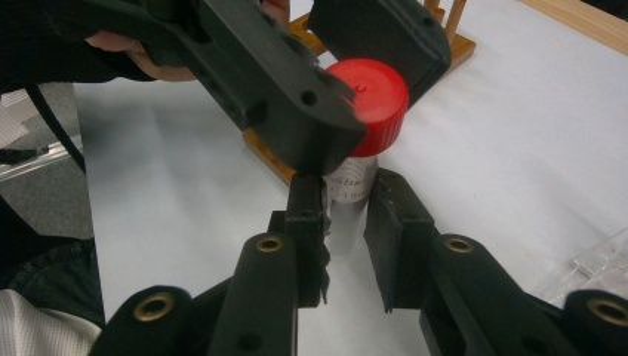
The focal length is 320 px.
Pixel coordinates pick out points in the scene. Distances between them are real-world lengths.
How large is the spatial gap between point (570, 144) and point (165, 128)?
34.7cm

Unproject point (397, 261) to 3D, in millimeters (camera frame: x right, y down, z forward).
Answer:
(20, 20, 75)

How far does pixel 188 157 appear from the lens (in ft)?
0.897

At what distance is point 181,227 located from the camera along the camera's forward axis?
0.235 metres

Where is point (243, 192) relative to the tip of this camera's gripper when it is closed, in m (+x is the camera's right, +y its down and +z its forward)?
(-0.063, 0.005, 0.138)

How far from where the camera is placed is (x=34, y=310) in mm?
255

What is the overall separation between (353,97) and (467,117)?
24.6cm

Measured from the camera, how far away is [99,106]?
1.044 ft

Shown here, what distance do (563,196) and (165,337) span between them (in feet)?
0.901

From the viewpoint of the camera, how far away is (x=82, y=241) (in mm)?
333

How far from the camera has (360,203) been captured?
9.5cm

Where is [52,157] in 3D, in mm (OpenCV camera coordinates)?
(-953, -72, 1167)

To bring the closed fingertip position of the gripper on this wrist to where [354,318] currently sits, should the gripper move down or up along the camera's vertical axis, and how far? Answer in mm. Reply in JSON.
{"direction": "down", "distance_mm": 78}

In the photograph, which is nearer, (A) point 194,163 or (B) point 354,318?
(B) point 354,318

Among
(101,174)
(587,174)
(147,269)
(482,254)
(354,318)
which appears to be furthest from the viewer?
(101,174)

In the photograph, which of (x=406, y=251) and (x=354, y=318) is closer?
(x=406, y=251)

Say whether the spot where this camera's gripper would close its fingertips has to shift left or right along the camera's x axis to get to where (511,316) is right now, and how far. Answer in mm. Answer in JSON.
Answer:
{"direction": "right", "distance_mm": 22}

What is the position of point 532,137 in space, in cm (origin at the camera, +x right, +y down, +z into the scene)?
(18.2, -3.4, 26.6)

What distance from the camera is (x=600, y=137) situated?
261mm

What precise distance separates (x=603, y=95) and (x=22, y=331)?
510 mm

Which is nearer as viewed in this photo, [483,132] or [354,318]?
[354,318]

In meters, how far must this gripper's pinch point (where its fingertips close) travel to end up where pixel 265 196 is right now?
0.142

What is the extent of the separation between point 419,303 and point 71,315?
31.0 cm

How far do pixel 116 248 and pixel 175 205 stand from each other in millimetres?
49

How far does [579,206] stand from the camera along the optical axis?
0.227 m

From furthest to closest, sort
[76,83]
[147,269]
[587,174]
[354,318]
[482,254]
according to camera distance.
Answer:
[76,83], [587,174], [147,269], [354,318], [482,254]

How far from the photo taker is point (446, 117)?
28.3 cm
